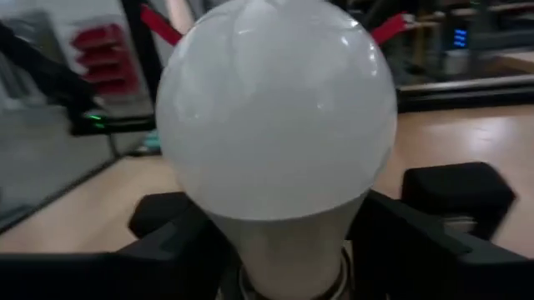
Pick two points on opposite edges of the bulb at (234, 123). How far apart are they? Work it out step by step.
True span ≈ 5.4 cm
Opposite edges: (159, 92), (373, 182)
Span in the image = √((373 - 159)² + (182 - 92)²) = 232 px
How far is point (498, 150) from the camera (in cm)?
29.6
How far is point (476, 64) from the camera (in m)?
1.757
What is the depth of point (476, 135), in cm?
33.8
